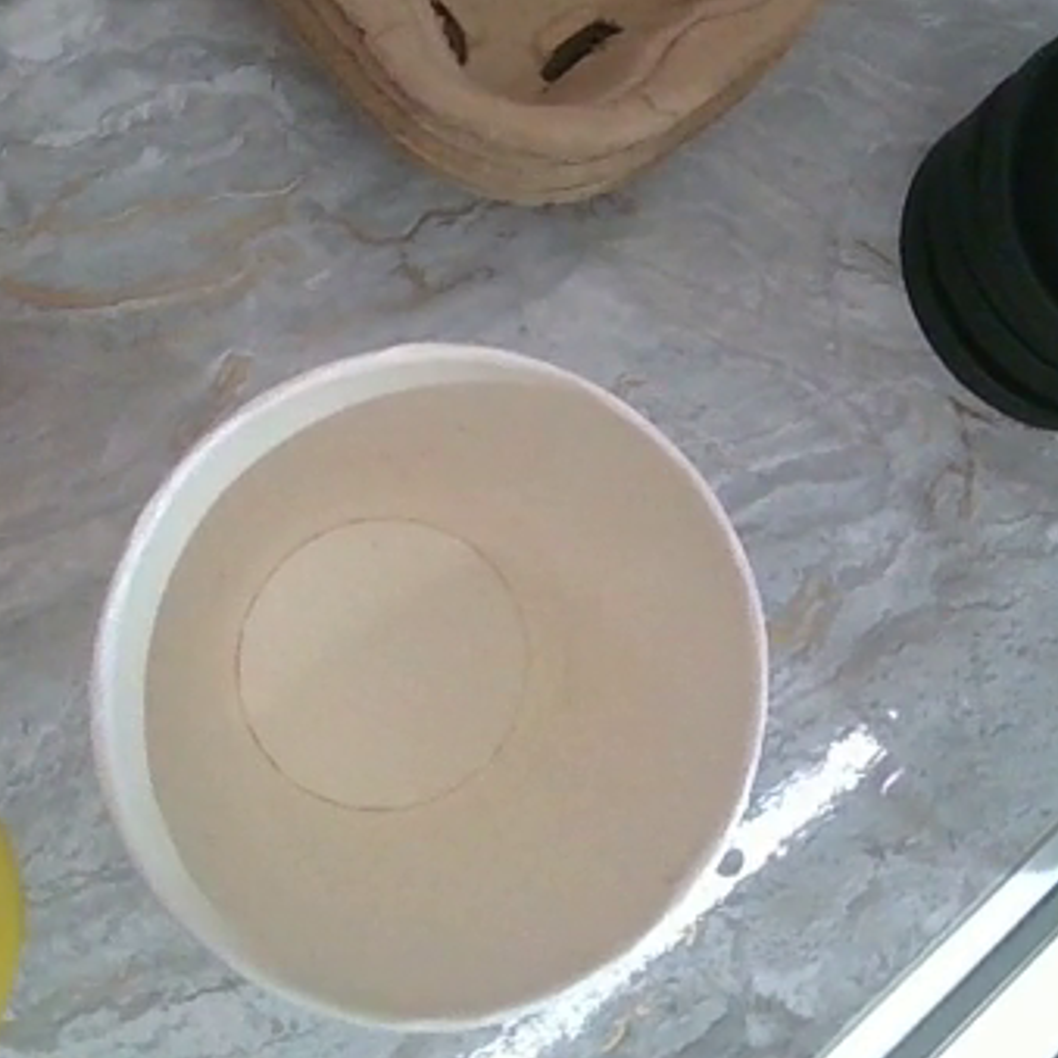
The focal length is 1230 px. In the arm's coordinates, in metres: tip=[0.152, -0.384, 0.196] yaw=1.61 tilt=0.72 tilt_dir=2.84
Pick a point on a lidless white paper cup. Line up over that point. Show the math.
Lidless white paper cup: pixel (432, 685)
Going straight down, the gripper lands at: (396, 766)
Offset right in the picture ≈ 0.008 m
Offset up in the picture ≈ 0.018 m
Picture right, in the arm's axes = (cos(yaw), sin(yaw)) = (cos(1.61), sin(1.61)) = (-0.039, 0.999)
Picture up, in the arm's axes = (-sin(yaw), cos(yaw)) = (-0.999, -0.039)
Move = offset right * picture right + offset up * picture up = 0.008 * (-0.039, 0.999) + 0.018 * (-0.999, -0.039) = (-0.018, 0.007) m
New position = tip + move = (0.152, -0.384) + (-0.018, 0.007) = (0.134, -0.377) m
Length of the move = sqrt((-0.018)^2 + 0.007^2) = 0.019 m
Already lined up (within 0.02 m)? 0.019 < 0.02, so yes
